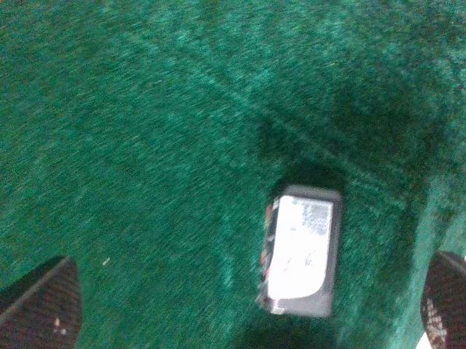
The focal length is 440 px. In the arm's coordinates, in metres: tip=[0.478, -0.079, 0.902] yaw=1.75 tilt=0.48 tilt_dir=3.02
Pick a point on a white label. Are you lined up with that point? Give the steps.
White label: pixel (298, 265)
Going straight down, the gripper lands at: (201, 234)
Gap right in the picture: about 0.056 m
Gap up in the picture: about -0.017 m
Picture right, in the arm's axes = (cos(yaw), sin(yaw)) = (cos(1.75), sin(1.75)) = (-0.178, 0.984)
Picture up, in the arm's axes = (-sin(yaw), cos(yaw)) = (-0.984, -0.178)
Move = gap right * picture right + gap up * picture up = 0.056 * (-0.178, 0.984) + (-0.017) * (-0.984, -0.178) = (0.007, 0.058) m
Target = tip + move = (0.478, -0.079) + (0.007, 0.058) = (0.485, -0.021) m
Length of the move = sqrt(0.007^2 + 0.058^2) = 0.058 m
Lined up (within 0.02 m)? 0.058 >= 0.02, so no
